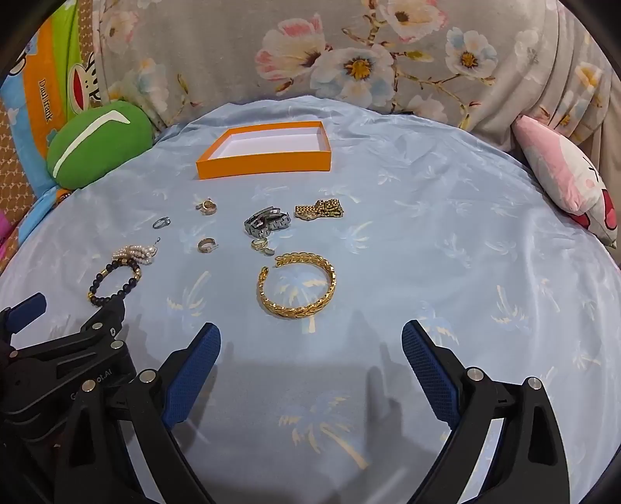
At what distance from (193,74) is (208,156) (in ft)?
1.206

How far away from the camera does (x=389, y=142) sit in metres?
0.440

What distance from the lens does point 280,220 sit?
22.4 cm

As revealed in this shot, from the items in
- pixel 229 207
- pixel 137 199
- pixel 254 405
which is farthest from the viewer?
pixel 137 199

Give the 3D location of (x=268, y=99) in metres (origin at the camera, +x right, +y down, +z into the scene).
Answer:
(-0.119, -0.436, 0.534)

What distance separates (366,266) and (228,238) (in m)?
0.133

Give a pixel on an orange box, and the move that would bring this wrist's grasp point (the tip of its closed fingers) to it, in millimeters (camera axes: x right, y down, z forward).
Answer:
[264,162], offset (-70, -178, 192)

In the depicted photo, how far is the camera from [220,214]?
0.255 metres

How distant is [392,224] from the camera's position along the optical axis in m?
0.241

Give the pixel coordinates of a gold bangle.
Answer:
(296,285)

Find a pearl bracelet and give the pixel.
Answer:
(134, 252)

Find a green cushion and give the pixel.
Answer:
(99, 143)

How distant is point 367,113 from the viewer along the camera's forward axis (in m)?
0.469

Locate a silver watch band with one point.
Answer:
(268, 224)

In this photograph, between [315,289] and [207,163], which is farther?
[207,163]

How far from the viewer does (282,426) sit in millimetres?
107

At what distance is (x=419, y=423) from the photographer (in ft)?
0.339

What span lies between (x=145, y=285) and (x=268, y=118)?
0.493m

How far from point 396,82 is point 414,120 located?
4.55 inches

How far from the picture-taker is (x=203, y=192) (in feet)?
0.979

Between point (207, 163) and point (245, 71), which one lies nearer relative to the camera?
point (207, 163)

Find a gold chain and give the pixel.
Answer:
[318,209]

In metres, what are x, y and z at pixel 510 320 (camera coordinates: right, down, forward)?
(0.169, 0.051, 0.148)
